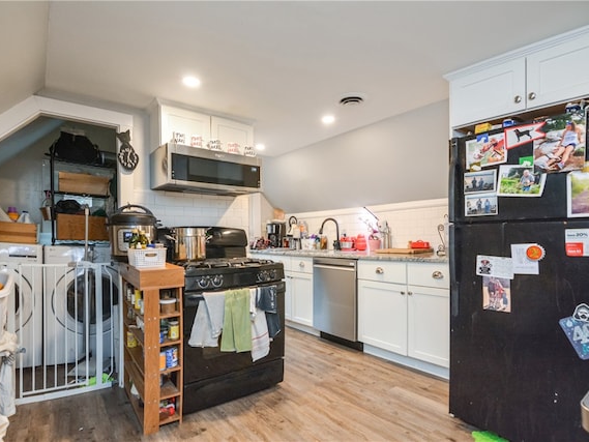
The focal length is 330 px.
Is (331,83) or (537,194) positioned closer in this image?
(537,194)

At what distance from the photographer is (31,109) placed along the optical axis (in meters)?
2.42

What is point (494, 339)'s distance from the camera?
1.76 metres

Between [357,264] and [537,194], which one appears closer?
[537,194]

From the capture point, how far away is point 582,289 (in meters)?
1.51

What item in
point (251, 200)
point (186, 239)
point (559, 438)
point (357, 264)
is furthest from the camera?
point (251, 200)

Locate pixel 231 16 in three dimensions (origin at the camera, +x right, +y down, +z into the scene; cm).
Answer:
(-32, -103, 166)

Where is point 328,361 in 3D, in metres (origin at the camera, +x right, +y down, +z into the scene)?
(0.29, 1.20, 2.82)

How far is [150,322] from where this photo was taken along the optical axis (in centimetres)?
178

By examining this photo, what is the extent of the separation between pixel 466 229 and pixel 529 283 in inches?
15.6

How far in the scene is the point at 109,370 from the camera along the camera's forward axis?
2.54 metres

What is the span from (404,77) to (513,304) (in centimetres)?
161

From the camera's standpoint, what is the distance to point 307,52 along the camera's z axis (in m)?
2.00

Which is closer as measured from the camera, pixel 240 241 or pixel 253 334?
pixel 253 334

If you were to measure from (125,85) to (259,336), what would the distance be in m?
2.05

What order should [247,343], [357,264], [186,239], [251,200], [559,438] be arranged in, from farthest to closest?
1. [251,200]
2. [357,264]
3. [186,239]
4. [247,343]
5. [559,438]

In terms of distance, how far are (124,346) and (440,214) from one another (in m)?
2.89

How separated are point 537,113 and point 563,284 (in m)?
1.06

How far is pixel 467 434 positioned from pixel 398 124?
7.85 feet

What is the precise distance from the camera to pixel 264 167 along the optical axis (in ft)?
15.2

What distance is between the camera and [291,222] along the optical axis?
15.7ft

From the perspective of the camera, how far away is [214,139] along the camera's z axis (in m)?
2.98

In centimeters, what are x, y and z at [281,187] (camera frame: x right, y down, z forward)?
(-19, -47, 465)
